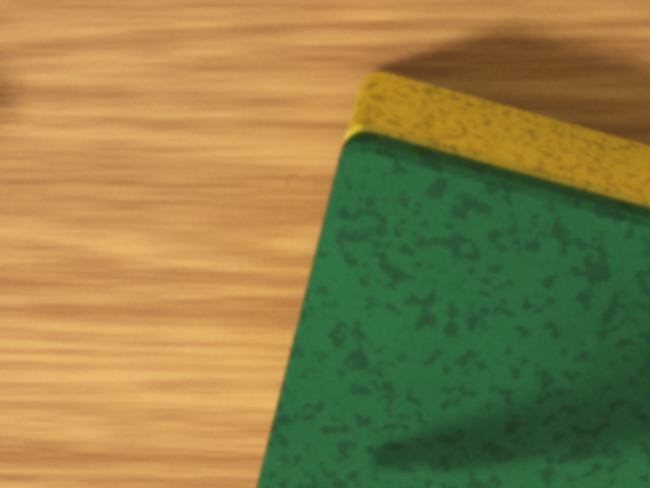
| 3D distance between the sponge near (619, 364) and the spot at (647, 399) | 0.8 cm. |
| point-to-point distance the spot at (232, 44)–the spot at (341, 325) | 5.2 cm. |
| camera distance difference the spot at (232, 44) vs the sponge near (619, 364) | 2.0 cm. |
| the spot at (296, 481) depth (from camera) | 14.9 cm. |
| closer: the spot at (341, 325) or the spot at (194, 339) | The spot at (341, 325). |
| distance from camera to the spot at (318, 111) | 15.4 cm. |
